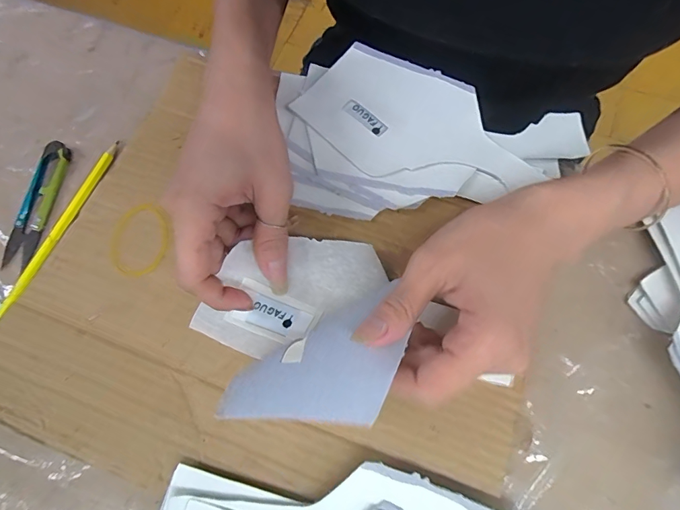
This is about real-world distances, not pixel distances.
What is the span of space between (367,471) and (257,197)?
159 mm

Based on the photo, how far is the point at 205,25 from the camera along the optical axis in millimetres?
1322

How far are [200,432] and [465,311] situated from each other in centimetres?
16.3

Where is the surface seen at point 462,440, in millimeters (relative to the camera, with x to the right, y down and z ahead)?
(69, 106, 242)

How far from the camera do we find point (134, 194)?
0.933 ft

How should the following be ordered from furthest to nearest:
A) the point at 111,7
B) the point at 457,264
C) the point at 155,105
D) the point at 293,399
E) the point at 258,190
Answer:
the point at 111,7, the point at 155,105, the point at 258,190, the point at 457,264, the point at 293,399

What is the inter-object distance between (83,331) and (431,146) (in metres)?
0.261

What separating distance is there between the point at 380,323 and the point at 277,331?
0.078 m

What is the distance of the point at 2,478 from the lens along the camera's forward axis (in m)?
0.221

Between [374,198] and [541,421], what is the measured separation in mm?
167

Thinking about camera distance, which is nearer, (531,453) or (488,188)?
(531,453)

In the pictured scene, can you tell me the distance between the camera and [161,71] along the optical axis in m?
0.323

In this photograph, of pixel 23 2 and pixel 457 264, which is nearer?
pixel 457 264

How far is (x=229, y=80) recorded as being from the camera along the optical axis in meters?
0.223

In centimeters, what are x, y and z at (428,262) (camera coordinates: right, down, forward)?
(4.3, 0.3, 20.9)

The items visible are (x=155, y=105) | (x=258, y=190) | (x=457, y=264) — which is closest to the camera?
(x=457, y=264)

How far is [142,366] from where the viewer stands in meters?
0.243

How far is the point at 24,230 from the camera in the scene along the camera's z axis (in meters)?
0.272

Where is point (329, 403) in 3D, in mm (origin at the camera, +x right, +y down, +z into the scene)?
(-5, 65, 182)

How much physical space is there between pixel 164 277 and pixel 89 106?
16.3 cm

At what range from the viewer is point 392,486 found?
22.0 cm

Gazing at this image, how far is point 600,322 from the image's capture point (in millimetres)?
272

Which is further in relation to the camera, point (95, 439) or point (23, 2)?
point (23, 2)
